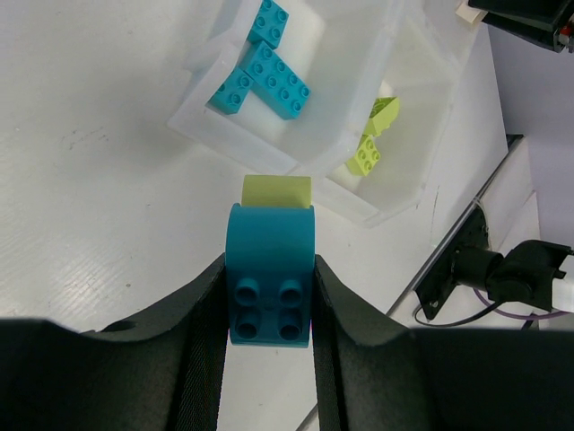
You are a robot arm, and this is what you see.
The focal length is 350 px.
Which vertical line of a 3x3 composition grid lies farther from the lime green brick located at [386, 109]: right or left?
Left
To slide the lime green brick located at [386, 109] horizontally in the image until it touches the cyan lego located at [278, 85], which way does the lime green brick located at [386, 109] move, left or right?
Left
